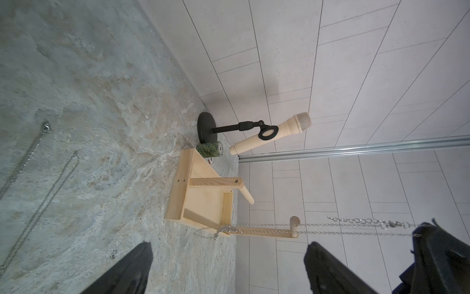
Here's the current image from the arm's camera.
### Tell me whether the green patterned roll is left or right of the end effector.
Left.

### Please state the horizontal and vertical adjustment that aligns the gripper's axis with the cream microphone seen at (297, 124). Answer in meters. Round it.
Right 0.18 metres, then down 0.04 metres.

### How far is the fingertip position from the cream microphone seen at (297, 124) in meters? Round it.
Around 0.39 metres.

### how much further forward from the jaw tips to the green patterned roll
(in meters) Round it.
Around 0.33 metres.

